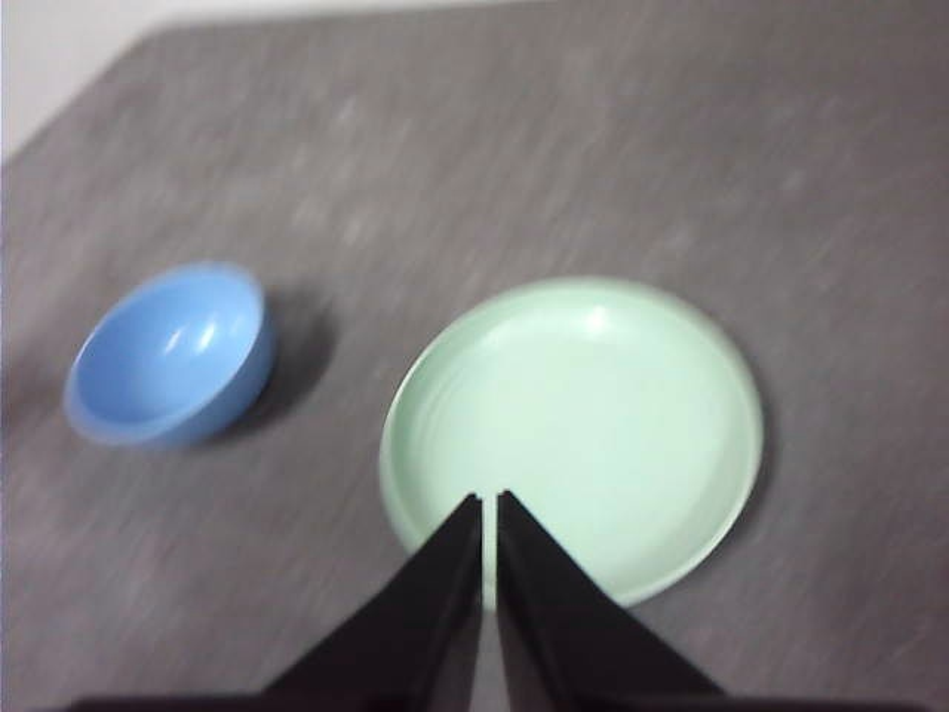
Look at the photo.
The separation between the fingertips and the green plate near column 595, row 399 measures twenty-seven centimetres.
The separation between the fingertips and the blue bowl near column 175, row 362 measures forty-two centimetres.
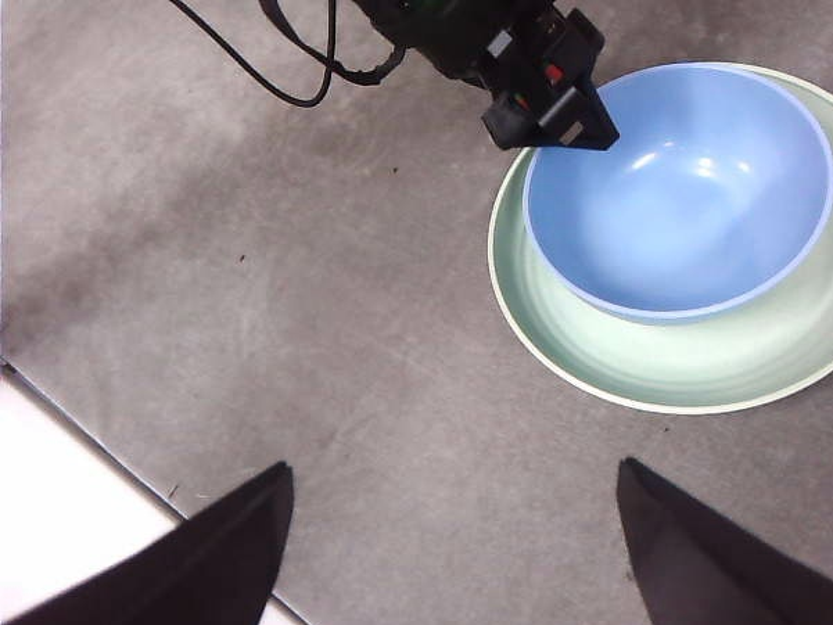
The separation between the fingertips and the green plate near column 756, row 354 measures twenty-three centimetres.
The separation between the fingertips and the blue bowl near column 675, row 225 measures twenty-seven centimetres.
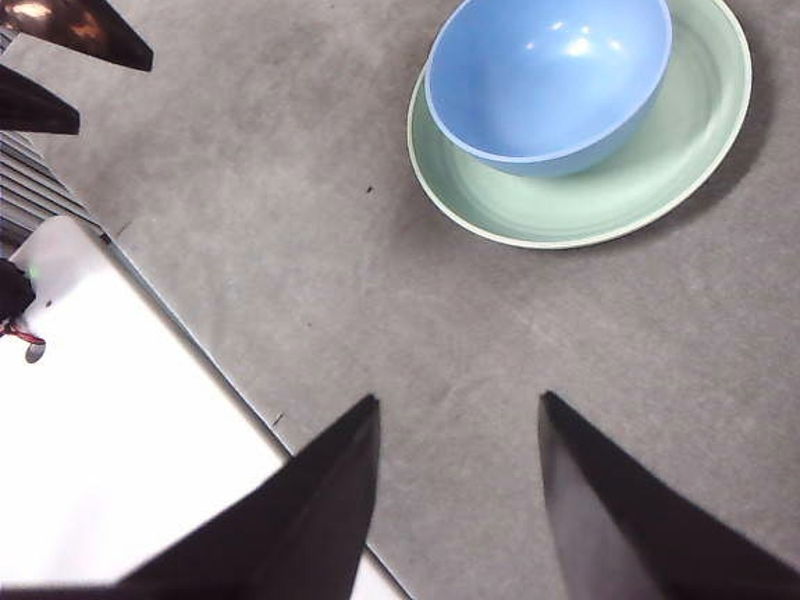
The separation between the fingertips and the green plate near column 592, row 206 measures twenty-six centimetres.
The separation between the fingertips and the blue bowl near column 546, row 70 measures thirty-two centimetres.
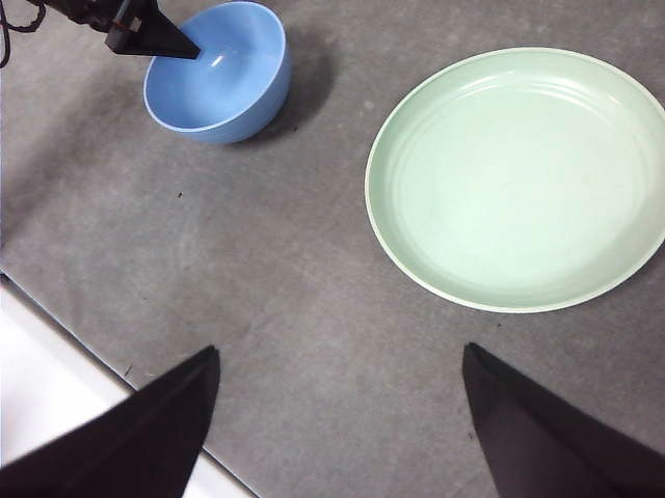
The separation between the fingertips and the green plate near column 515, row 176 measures twenty-six centimetres.
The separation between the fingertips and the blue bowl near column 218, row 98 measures thirty-eight centimetres.
